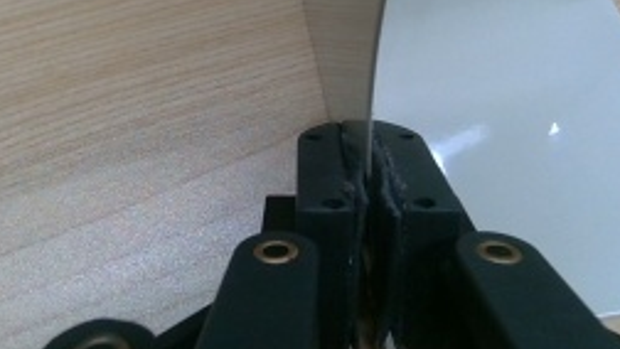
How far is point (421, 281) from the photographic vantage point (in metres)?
0.08

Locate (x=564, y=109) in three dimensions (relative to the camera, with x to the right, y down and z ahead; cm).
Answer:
(6.2, -1.6, 13.1)

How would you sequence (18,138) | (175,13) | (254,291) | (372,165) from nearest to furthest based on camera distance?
1. (254,291)
2. (372,165)
3. (18,138)
4. (175,13)

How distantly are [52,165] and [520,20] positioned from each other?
0.12 m

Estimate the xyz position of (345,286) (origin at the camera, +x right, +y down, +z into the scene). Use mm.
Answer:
(5, 16, 78)

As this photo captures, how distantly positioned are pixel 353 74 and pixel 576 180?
2.56 inches

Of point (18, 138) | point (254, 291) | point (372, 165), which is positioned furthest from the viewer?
point (18, 138)

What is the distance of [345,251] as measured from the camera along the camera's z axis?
3.04 inches

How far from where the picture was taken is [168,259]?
0.355 ft

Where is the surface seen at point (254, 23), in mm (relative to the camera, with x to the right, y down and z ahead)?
(-15, -40, 139)

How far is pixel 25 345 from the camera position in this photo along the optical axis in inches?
3.90

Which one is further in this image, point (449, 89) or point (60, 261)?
point (449, 89)

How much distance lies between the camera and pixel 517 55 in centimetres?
13.8

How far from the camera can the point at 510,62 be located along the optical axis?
0.14 meters

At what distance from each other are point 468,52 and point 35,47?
4.36 inches

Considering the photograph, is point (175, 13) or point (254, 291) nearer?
point (254, 291)

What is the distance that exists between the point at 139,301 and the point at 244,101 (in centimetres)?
5.1

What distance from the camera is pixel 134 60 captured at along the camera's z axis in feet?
0.43

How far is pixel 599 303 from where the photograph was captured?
0.355 ft

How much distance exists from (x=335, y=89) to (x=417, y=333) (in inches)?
1.79

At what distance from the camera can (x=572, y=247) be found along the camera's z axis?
0.11 meters

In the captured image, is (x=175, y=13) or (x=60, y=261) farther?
(x=175, y=13)

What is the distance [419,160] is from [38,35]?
0.10 meters
